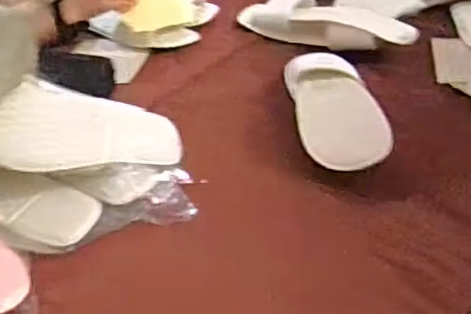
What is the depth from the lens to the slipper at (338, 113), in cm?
91.4
